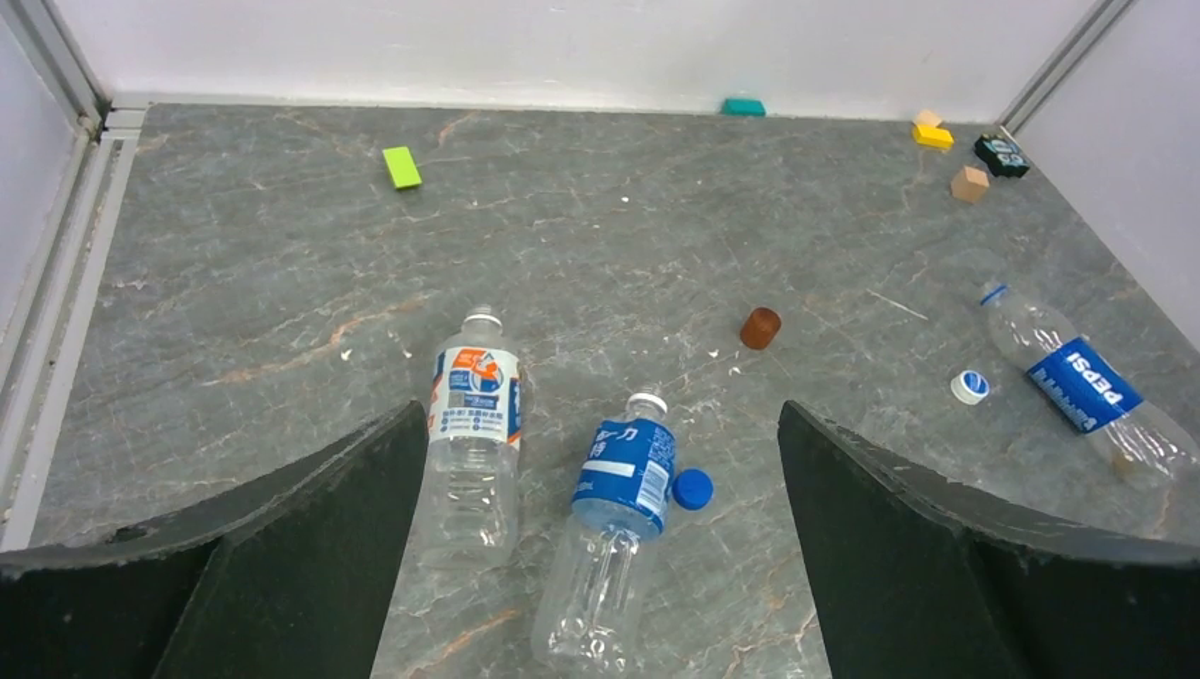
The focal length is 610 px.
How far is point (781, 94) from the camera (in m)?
0.807
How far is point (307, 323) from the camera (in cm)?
49.6
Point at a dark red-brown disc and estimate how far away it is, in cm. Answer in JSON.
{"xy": [760, 328], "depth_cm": 55.1}
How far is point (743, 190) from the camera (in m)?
0.699
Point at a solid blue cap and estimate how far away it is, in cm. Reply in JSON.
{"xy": [692, 488], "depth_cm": 46.8}
